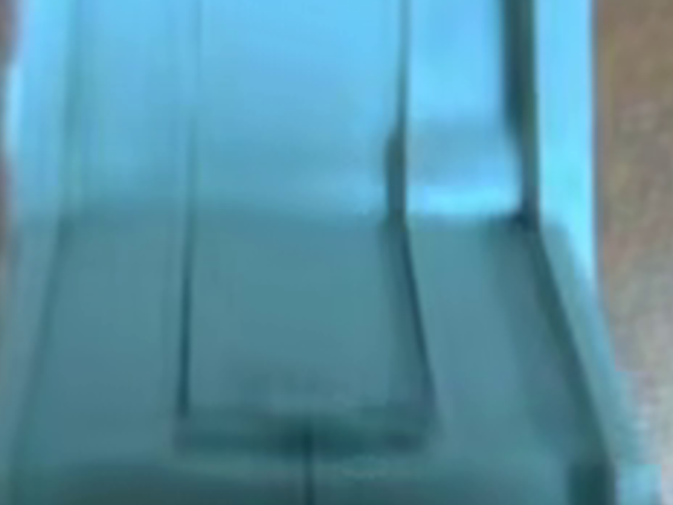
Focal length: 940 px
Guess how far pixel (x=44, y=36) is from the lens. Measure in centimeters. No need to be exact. roughly 9 cm
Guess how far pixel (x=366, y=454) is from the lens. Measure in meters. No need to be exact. roughly 0.07 m
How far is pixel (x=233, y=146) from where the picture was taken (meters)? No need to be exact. roughly 0.09 m
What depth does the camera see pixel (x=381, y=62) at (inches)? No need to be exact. roughly 4 in
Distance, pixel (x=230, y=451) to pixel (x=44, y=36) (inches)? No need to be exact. roughly 2 in
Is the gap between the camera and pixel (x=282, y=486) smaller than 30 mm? no
